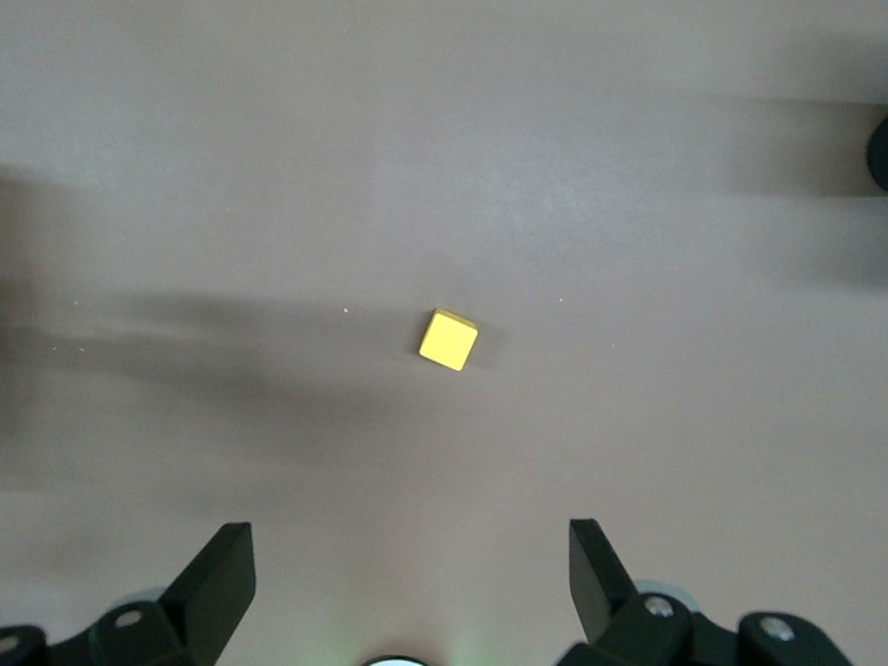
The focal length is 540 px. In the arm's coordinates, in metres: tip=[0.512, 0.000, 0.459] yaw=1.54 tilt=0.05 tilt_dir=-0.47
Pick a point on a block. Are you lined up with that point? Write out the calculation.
Block: pixel (450, 340)
Spot straight below the gripper: (441, 330)
Offset right in the picture ~ 0.009 m
Offset up in the picture ~ -0.011 m
Picture right, in the arm's axes = (cos(yaw), sin(yaw)) = (cos(1.54), sin(1.54)) = (0.031, 1.000)
Picture up, in the arm's axes = (-sin(yaw), cos(yaw)) = (-1.000, 0.031)
Move = offset right * picture right + offset up * picture up = 0.009 * (0.031, 1.000) + (-0.011) * (-1.000, 0.031) = (0.011, 0.009) m
Target = tip + move = (0.512, 0.000) + (0.011, 0.009) = (0.523, 0.009) m
Distance to move = sqrt(0.011**2 + 0.009**2) = 0.014 m
Lined up (within 0.02 m)? 0.014 < 0.02, so yes
